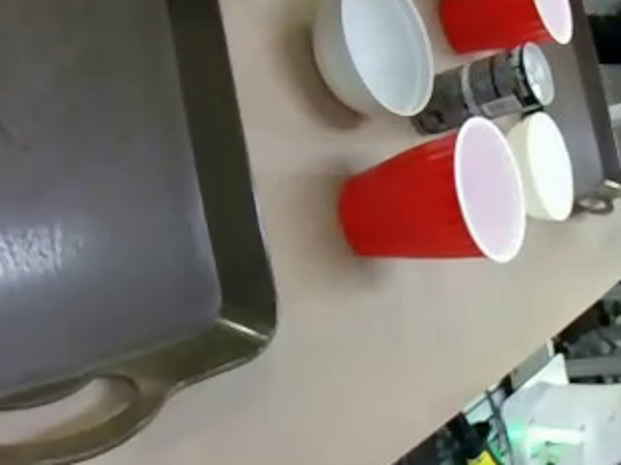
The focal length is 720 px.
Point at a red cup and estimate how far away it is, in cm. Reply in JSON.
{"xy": [444, 198], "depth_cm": 45.3}
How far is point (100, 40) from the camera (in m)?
0.385
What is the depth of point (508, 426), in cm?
97.2
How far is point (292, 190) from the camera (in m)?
0.508
